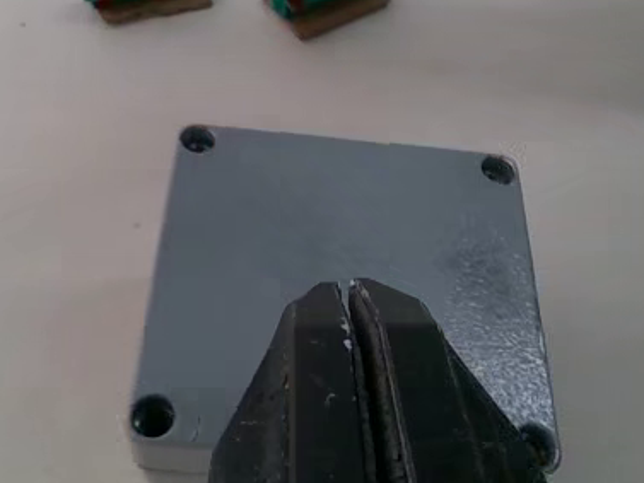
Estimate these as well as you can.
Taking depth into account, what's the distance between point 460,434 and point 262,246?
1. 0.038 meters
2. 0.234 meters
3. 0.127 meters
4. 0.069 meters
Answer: 4. 0.069 meters
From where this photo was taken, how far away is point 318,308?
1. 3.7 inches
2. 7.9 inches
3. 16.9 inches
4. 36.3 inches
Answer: 1. 3.7 inches
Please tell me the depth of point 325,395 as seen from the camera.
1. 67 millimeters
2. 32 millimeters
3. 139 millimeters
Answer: 1. 67 millimeters
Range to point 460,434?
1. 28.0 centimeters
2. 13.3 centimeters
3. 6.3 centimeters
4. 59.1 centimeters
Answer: 3. 6.3 centimeters
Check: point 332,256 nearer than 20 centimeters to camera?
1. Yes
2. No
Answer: 1. Yes
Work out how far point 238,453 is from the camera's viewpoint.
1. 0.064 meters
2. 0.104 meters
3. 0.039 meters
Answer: 1. 0.064 meters
